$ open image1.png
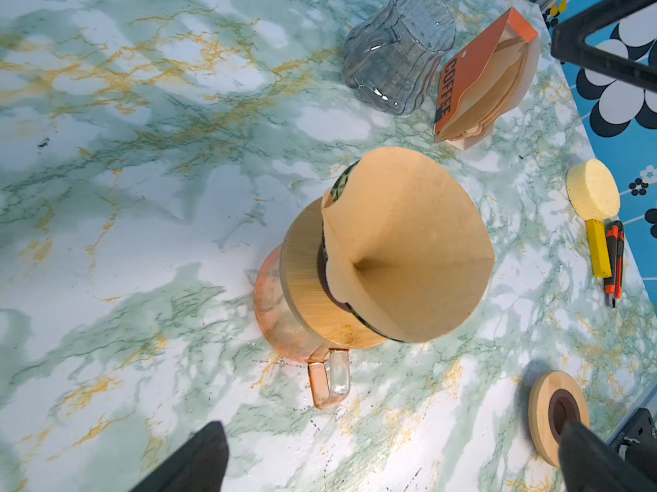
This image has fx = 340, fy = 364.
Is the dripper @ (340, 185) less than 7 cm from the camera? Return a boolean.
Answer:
False
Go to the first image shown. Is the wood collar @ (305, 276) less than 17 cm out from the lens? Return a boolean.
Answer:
False
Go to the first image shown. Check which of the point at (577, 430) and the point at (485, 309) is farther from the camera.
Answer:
The point at (485, 309).
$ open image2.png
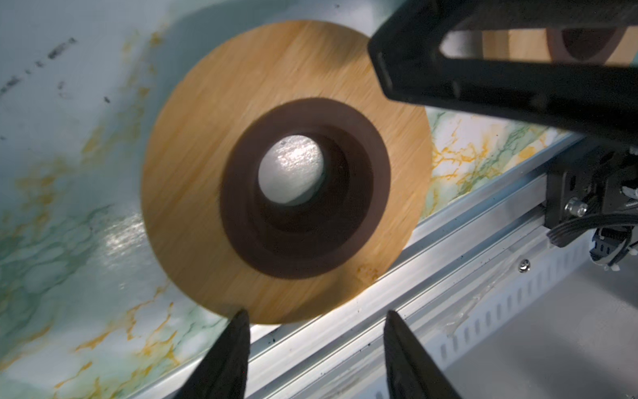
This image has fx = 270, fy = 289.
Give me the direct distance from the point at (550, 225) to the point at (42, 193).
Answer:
28.1 cm.
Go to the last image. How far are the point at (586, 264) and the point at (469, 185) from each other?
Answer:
18.6 cm.
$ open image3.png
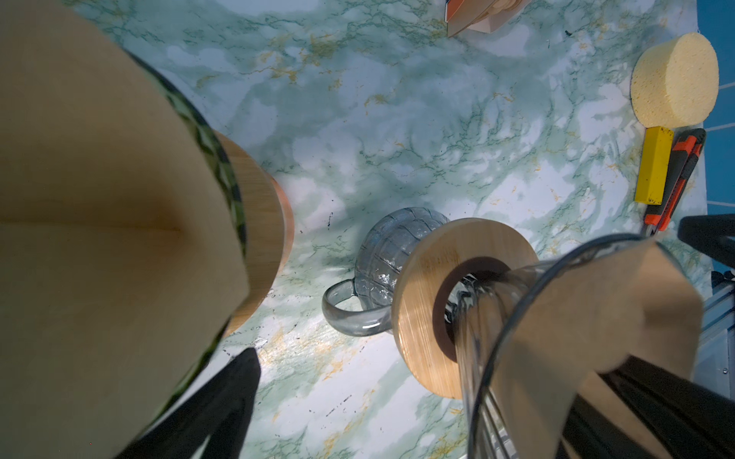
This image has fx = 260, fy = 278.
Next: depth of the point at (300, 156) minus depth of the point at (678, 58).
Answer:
-8.1 cm.
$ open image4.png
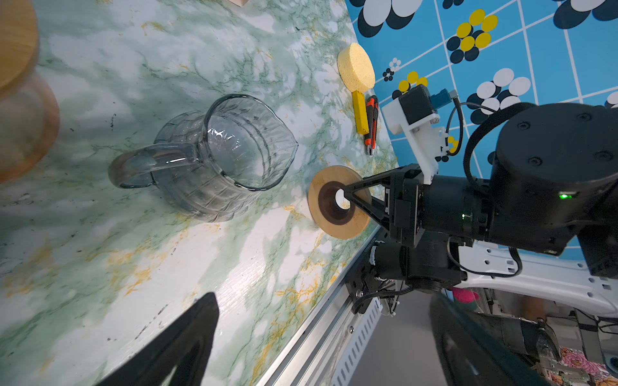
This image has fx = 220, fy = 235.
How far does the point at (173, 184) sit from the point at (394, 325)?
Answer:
47.3 cm.
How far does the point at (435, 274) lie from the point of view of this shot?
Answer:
31.8 cm.
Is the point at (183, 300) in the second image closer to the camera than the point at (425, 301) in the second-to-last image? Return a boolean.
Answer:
True
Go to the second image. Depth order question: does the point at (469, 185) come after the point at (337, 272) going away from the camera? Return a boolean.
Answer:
True
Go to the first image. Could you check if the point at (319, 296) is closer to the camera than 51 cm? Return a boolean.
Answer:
True
